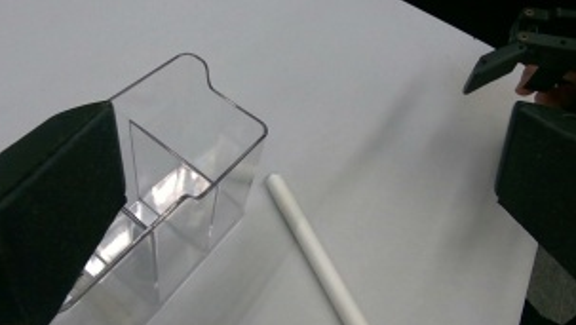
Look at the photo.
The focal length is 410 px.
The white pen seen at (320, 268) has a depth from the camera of 10.4 inches.
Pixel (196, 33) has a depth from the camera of 15.1 inches.
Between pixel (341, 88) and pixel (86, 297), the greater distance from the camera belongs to pixel (341, 88).
